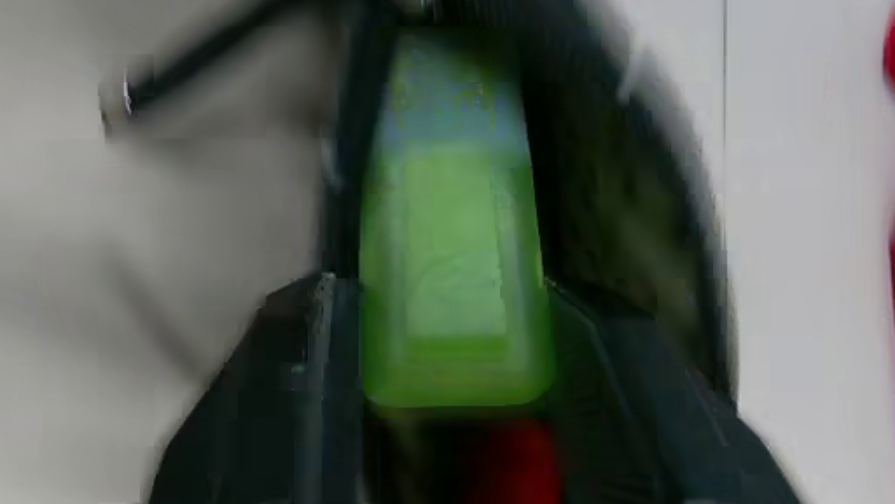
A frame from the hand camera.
The physical length of the short flat lime-green translucent highlighter comes to roughly 5.4 centimetres.
The real-world width of the short flat lime-green translucent highlighter is close to 2.4 centimetres.
